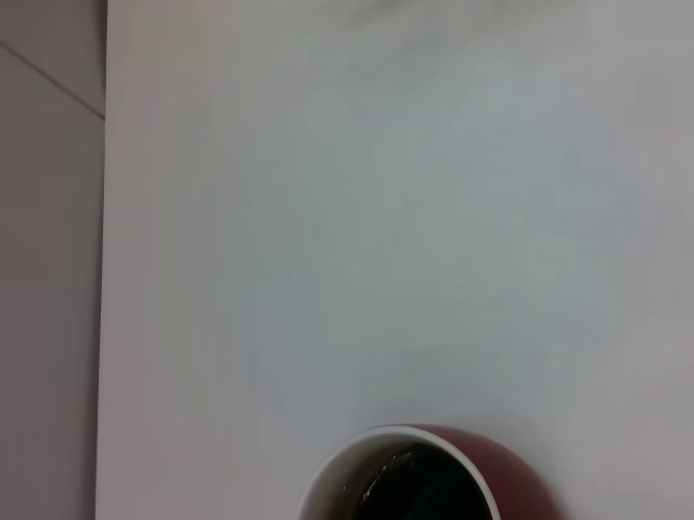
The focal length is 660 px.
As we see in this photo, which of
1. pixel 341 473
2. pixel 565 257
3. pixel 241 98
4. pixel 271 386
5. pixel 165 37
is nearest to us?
pixel 341 473

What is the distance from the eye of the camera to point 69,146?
51.4 centimetres

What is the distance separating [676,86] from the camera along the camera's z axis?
0.321 metres

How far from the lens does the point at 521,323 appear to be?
31.7 cm

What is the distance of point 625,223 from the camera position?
0.310 metres

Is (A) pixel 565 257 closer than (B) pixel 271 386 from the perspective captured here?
Yes

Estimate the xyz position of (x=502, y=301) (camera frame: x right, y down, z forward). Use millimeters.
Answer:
(80, 19, 325)

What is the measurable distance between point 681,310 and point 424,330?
117 millimetres

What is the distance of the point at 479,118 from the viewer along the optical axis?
0.370 meters

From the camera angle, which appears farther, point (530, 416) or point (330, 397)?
point (330, 397)

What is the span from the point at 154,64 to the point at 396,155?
0.853 ft

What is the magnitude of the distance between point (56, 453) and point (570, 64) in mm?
377

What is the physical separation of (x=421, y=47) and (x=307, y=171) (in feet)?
0.340

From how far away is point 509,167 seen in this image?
0.350m

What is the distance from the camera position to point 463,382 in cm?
32.0

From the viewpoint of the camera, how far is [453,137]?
374mm

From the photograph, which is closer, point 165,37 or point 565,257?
point 565,257

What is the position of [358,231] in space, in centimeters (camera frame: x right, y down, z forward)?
(1.1, -1.8, 38.3)

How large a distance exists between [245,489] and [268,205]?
0.173 meters

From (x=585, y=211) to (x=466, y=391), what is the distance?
104mm

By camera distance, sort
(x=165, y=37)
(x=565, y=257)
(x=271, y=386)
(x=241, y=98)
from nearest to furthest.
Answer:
(x=565, y=257) → (x=271, y=386) → (x=241, y=98) → (x=165, y=37)

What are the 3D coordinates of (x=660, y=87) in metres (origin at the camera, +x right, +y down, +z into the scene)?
(0.156, -0.086, 0.325)

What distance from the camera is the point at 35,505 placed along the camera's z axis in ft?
1.274
